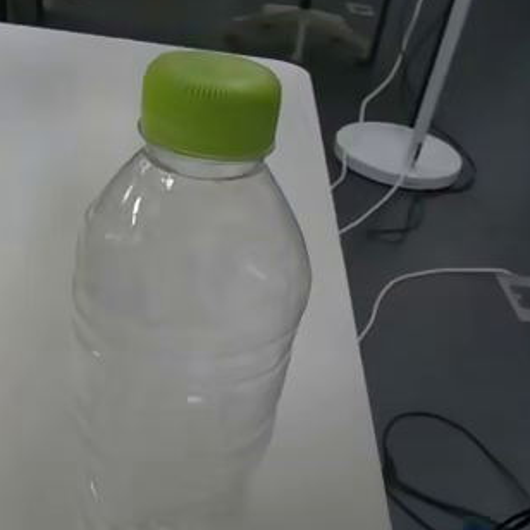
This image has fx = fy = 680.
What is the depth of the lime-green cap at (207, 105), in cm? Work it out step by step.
True size ≈ 3.0 cm
Endpoints: (144, 95), (278, 117)
Size in pixels = sqrt((278 - 144)^2 + (117 - 95)^2) = 136 px
Distance = focal length * true size / size in pixels = 680 * 3.0 / 136 = 15.0 cm
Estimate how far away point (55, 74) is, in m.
0.692
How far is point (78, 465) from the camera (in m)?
0.319
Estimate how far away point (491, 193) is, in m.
2.296
